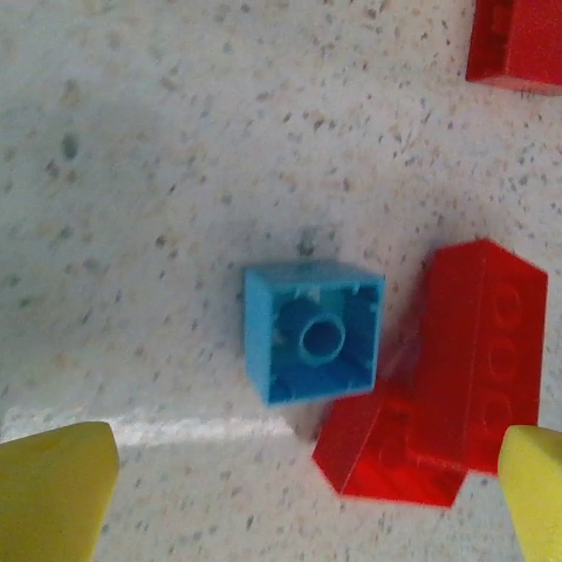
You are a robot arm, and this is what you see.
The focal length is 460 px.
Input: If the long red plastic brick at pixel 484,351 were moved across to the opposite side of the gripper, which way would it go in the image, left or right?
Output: left
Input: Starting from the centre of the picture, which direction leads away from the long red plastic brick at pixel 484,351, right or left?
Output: left
